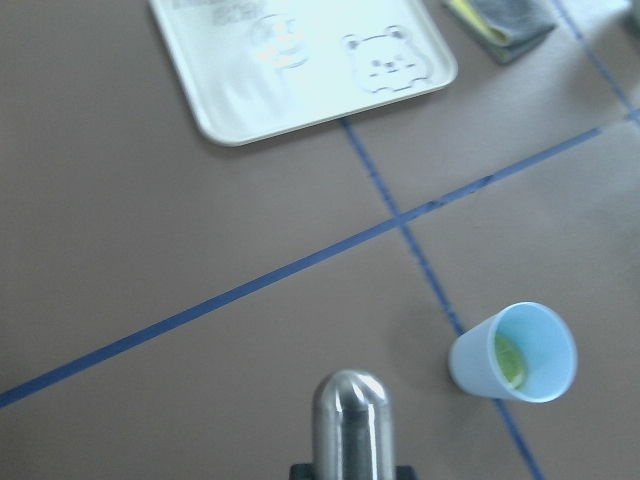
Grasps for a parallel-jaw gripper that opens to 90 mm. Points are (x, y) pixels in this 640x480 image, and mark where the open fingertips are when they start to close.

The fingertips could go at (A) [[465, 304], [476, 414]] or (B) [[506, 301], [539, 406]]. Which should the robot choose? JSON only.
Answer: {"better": "B", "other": "slips"}

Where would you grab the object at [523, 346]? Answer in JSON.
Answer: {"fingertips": [[475, 310], [505, 411]]}

